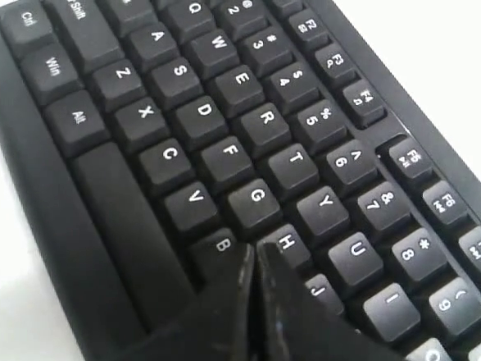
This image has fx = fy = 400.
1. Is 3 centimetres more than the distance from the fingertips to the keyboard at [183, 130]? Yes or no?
no
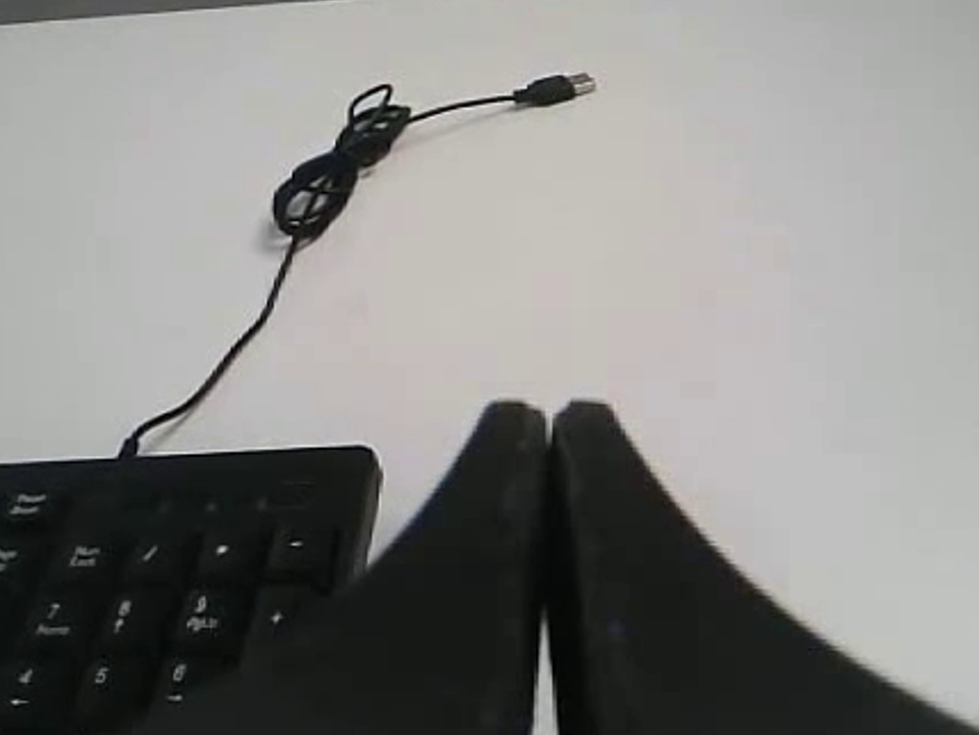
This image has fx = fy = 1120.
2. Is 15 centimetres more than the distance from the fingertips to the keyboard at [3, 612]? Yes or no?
no
